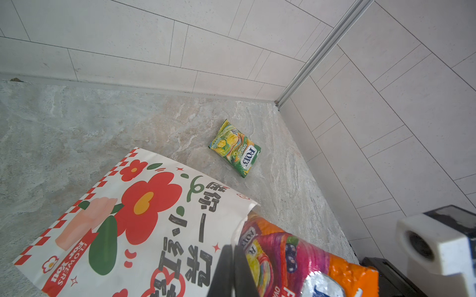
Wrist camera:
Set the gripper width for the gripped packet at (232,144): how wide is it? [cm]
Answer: 15.2
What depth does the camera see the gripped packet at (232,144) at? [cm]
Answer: 54.5
